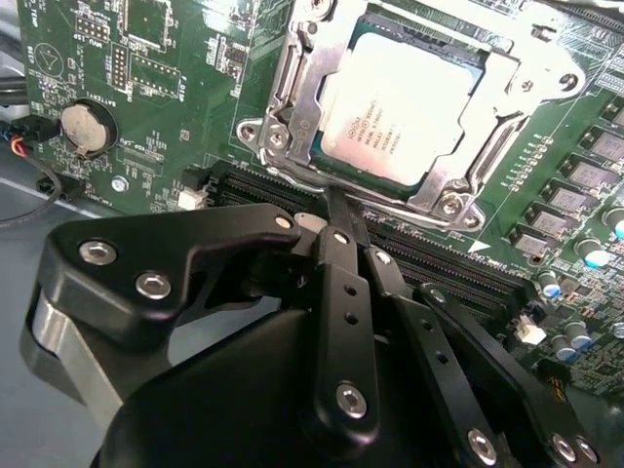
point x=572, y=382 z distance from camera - 7 inches.
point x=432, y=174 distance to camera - 5 inches.
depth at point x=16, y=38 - 7 inches.
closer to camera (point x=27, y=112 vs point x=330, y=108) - Point x=330, y=108.
